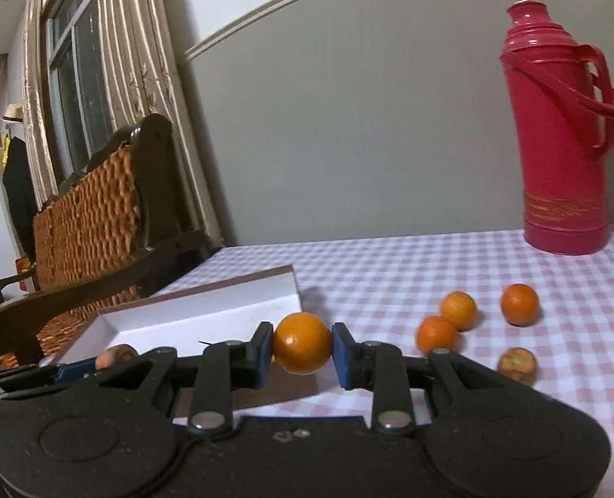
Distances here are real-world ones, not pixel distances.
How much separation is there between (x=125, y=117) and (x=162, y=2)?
37.5 cm

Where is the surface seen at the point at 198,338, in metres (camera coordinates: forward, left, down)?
(0.376, 0.138, 0.114)

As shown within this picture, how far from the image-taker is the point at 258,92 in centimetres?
65.5

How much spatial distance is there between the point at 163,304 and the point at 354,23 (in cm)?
60.7

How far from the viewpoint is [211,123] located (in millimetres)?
752

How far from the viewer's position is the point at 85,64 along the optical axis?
1.179m

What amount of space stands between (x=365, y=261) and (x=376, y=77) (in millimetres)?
343

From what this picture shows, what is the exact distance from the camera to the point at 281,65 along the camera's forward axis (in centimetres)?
60.3

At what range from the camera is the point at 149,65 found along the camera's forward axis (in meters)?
0.697

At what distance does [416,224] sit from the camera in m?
0.588

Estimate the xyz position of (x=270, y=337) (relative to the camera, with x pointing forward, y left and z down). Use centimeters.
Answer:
(13.0, 1.5, 3.7)

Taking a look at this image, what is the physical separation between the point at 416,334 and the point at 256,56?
2.185ft

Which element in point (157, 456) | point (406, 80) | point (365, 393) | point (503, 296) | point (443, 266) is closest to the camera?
point (157, 456)

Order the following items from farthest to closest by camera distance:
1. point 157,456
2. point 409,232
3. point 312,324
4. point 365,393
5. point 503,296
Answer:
point 409,232
point 503,296
point 365,393
point 312,324
point 157,456

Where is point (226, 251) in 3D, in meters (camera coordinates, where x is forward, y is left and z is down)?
(0.769, 0.199, 0.006)

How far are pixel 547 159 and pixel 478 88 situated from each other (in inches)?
7.71

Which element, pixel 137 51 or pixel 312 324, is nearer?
pixel 312 324

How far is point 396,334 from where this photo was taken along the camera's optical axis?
0.994 feet

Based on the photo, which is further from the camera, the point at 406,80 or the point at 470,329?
the point at 406,80

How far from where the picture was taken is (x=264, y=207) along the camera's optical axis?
2.494ft

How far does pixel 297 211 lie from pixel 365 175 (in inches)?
7.28

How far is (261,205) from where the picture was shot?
0.762 m

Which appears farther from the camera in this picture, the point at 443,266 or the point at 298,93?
the point at 298,93
